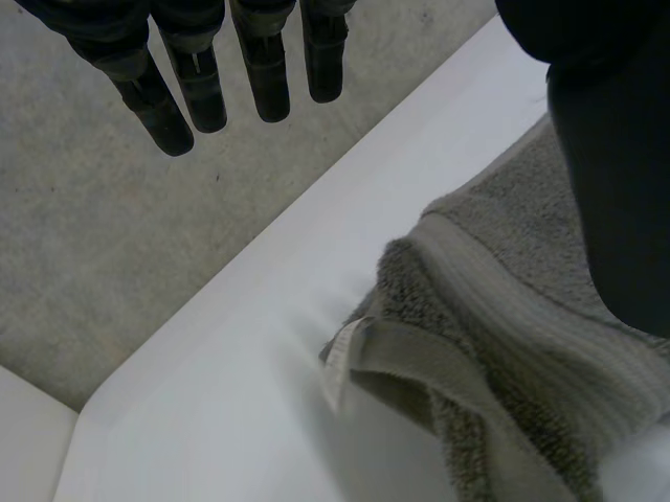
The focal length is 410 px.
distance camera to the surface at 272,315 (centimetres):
39.3
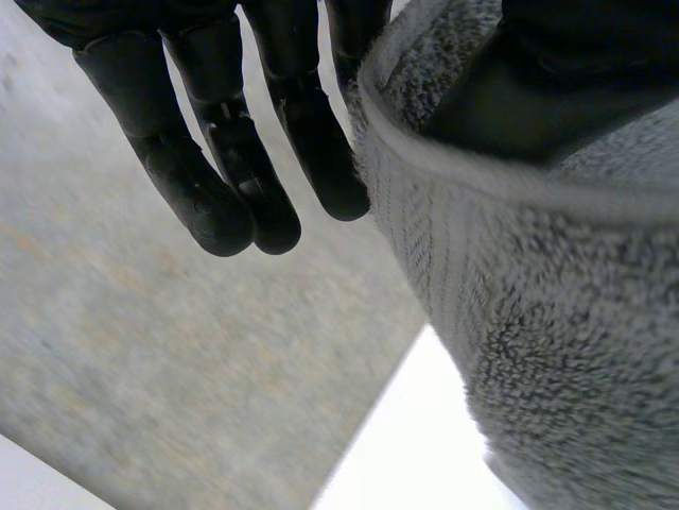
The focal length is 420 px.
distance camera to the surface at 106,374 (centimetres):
61.4
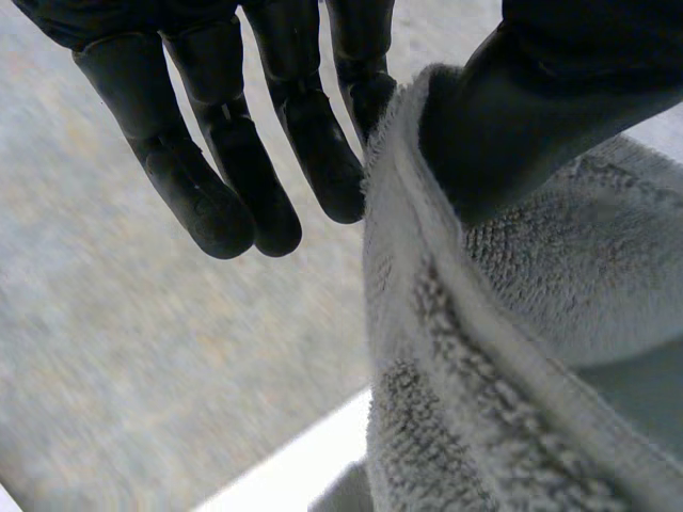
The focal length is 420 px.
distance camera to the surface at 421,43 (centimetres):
54.8
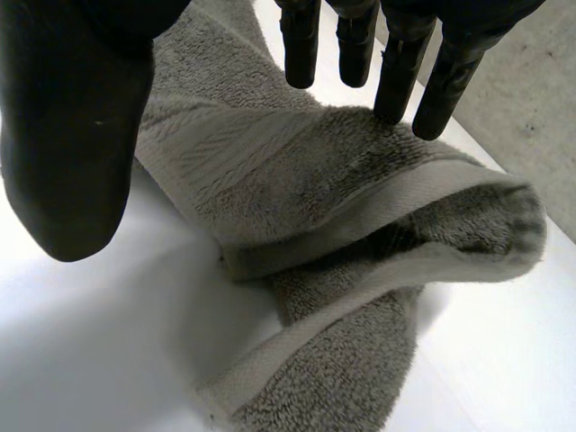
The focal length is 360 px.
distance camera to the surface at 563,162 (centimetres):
58.7
